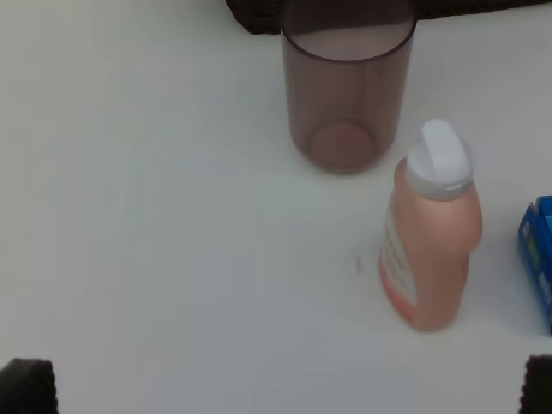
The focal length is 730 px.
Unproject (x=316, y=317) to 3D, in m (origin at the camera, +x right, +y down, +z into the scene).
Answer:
(0.022, 0.060, 0.395)

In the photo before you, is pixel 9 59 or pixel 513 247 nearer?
pixel 513 247

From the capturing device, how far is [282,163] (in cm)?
45.6

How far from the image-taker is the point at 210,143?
466mm

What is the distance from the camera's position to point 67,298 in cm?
40.4

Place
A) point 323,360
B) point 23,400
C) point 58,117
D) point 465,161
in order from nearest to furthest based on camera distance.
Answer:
point 23,400, point 465,161, point 323,360, point 58,117

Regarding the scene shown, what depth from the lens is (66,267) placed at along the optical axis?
41.5cm

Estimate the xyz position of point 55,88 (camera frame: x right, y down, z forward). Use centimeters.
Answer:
(-15.0, -8.1, 49.6)

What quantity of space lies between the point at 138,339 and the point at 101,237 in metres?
0.070

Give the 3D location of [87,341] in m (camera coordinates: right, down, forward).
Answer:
(-0.100, 0.071, 0.389)

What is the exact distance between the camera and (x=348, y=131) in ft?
1.341

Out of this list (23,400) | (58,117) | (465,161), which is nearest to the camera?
(23,400)

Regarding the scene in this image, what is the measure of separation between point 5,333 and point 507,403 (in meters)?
0.262

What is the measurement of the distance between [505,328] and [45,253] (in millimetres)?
258

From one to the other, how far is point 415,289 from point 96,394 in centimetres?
16.9

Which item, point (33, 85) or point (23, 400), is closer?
point (23, 400)

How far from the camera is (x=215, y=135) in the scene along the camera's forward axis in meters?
0.470

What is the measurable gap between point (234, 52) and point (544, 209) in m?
0.243

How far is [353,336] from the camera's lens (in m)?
0.388

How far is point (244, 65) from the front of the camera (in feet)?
1.662

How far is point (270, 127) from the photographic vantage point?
0.473 metres

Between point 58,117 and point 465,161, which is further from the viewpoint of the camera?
point 58,117

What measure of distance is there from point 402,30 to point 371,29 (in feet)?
0.055
